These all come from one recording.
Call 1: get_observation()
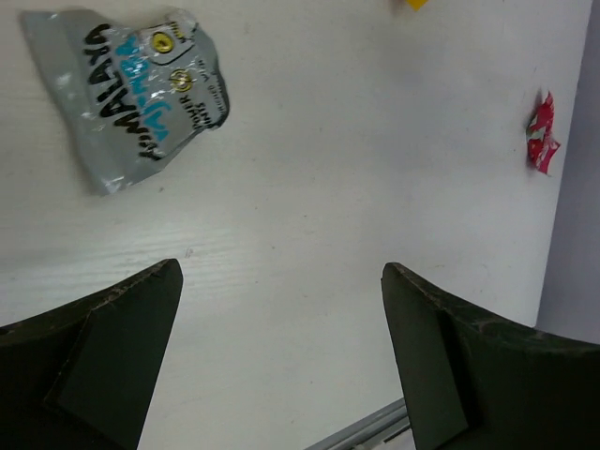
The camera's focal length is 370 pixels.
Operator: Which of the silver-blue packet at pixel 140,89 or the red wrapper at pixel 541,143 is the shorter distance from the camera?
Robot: The silver-blue packet
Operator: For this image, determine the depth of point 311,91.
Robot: Around 280mm
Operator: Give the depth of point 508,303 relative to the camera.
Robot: Around 565mm
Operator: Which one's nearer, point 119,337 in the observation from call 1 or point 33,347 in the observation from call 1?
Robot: Point 33,347 in the observation from call 1
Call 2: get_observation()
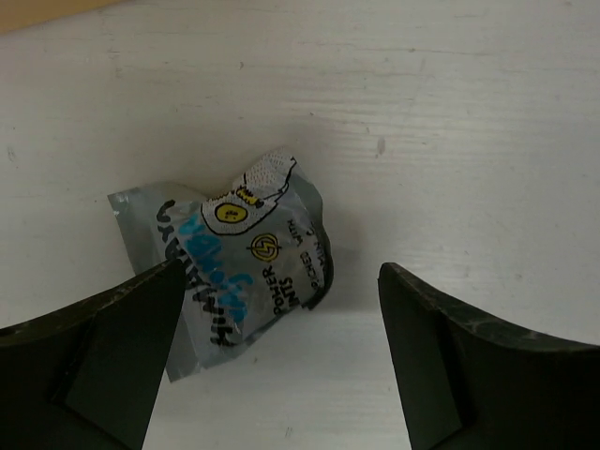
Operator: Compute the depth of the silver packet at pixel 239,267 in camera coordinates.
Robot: Around 157mm
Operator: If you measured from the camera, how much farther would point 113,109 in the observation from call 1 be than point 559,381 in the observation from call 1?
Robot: Around 141mm
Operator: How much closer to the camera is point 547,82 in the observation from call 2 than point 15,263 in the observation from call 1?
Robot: 33mm
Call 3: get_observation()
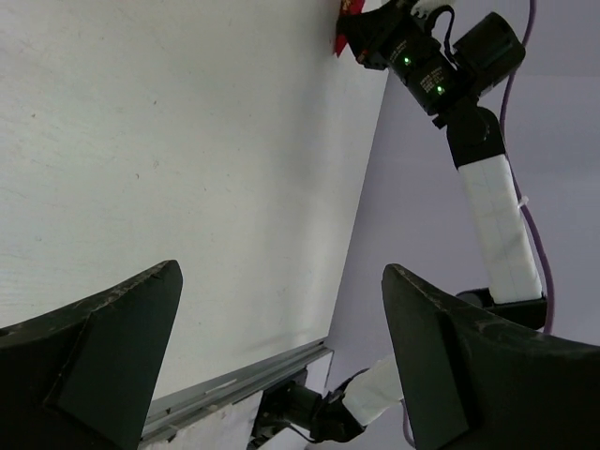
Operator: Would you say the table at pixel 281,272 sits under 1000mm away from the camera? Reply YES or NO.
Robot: YES
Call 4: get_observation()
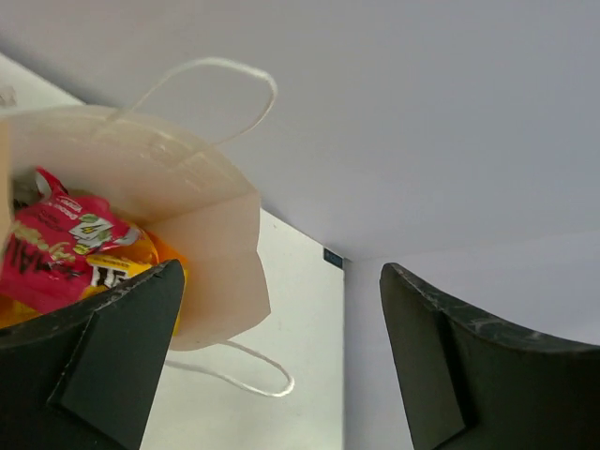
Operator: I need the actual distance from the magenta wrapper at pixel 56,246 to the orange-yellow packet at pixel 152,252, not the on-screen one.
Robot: Around 81mm
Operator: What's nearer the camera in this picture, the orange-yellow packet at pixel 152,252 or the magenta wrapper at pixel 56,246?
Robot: The magenta wrapper
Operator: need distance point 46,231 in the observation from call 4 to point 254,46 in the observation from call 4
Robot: Around 286mm
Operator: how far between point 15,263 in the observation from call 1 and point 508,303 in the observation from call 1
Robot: Around 616mm
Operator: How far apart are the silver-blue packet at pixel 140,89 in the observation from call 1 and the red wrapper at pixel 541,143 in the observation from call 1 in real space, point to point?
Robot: Around 528mm
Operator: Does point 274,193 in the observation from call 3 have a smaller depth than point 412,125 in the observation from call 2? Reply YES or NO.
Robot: NO
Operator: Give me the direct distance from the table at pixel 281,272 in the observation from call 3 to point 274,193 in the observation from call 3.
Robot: Around 130mm
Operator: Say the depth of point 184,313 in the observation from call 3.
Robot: Around 352mm
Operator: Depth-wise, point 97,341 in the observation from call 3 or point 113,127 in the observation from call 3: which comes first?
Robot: Point 97,341 in the observation from call 3
